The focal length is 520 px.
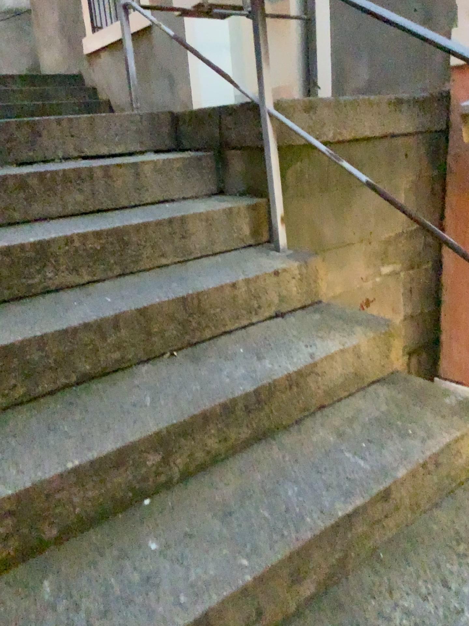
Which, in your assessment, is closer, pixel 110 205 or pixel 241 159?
pixel 110 205

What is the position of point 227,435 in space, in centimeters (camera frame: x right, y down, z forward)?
(-2, 31, 125)

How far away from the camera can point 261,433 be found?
1.33 meters

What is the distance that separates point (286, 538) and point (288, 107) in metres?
1.57

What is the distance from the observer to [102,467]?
1.07 m

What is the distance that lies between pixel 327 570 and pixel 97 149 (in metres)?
1.80

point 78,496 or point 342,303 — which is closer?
point 78,496

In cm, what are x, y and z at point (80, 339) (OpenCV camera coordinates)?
(-39, 9, 131)

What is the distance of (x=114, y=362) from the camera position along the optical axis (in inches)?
54.3

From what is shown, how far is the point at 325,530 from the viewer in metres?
1.05

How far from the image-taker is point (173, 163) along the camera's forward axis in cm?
204

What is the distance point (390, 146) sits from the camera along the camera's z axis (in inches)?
90.2

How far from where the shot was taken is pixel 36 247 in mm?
1503

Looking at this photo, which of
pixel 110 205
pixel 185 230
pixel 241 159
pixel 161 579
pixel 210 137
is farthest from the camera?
pixel 210 137

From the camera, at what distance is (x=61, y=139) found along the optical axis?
6.83 feet

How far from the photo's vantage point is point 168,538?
1.03m

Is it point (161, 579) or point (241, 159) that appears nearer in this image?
point (161, 579)

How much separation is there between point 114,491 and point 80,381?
0.34 m

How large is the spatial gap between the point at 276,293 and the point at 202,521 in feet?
2.64

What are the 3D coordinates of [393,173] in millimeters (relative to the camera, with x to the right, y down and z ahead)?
(723, -599, 2336)

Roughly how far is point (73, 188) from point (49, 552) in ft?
4.07

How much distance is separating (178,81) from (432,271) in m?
2.71

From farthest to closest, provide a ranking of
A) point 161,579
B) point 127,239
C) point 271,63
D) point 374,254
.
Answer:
point 271,63 > point 374,254 > point 127,239 > point 161,579
